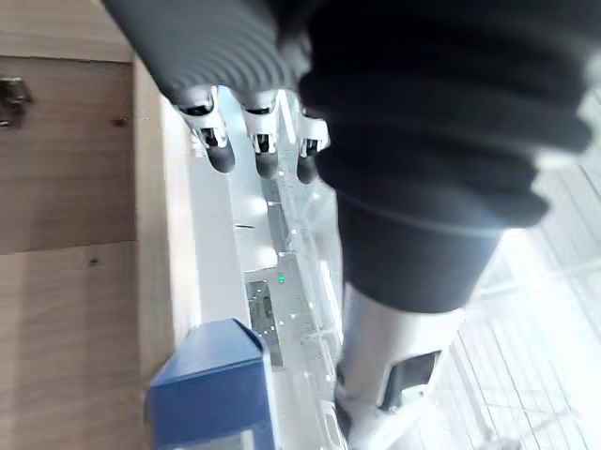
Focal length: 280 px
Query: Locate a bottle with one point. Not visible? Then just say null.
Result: null
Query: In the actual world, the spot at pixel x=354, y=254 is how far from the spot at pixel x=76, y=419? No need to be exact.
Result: Straight-line distance, the spot at pixel x=354, y=254 to the spot at pixel x=76, y=419: 35cm.
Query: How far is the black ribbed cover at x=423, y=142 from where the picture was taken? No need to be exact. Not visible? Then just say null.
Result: From the look of it, the black ribbed cover at x=423, y=142 is 5cm from the camera.
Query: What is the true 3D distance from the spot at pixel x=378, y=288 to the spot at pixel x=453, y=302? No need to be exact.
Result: Between the spot at pixel x=378, y=288 and the spot at pixel x=453, y=302, the distance is 2cm.
